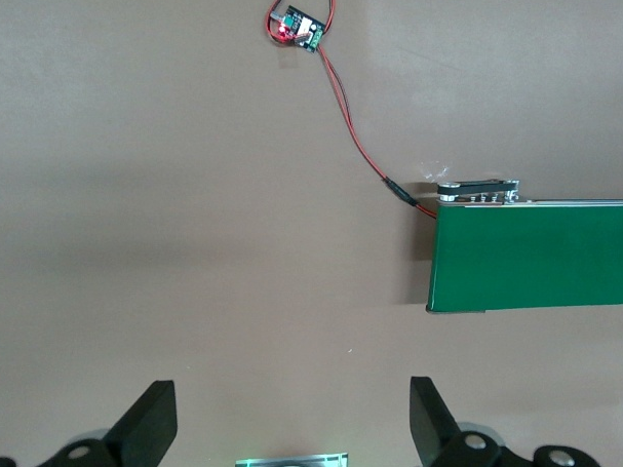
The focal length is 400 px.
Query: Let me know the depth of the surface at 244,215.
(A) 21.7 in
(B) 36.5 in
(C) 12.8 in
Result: (A) 21.7 in
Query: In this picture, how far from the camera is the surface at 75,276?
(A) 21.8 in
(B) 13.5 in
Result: (A) 21.8 in
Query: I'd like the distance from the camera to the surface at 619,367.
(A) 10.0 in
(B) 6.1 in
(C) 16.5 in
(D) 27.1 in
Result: (D) 27.1 in
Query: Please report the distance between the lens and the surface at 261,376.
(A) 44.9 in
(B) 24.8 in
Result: (B) 24.8 in
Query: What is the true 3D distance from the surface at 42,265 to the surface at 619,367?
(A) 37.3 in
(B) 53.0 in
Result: (A) 37.3 in
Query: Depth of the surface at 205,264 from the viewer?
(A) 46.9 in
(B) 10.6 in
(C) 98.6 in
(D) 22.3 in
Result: (D) 22.3 in
